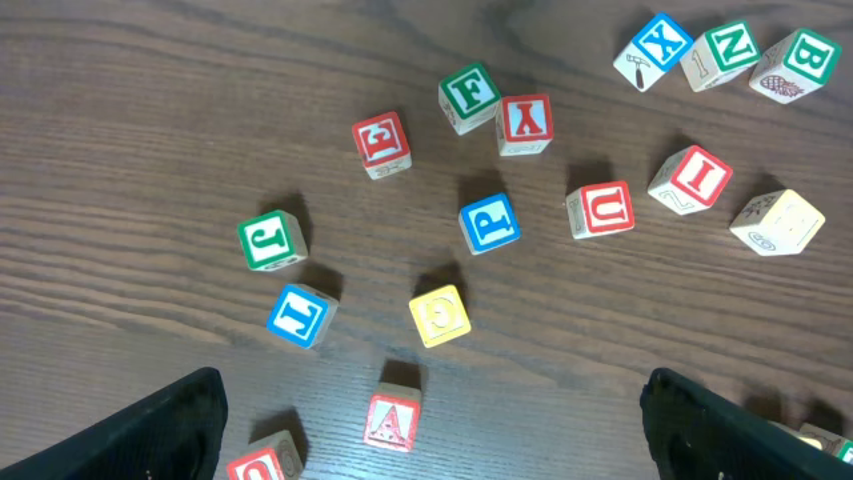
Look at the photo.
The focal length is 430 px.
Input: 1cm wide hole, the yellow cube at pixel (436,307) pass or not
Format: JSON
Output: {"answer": false}
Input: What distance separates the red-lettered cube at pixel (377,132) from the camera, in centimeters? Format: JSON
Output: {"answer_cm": 27.2}
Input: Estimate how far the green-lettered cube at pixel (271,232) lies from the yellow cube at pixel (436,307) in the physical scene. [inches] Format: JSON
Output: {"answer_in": 4.4}
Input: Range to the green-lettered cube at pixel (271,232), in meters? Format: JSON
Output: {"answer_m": 0.266}
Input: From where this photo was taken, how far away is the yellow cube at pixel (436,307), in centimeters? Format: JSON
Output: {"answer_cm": 26.2}
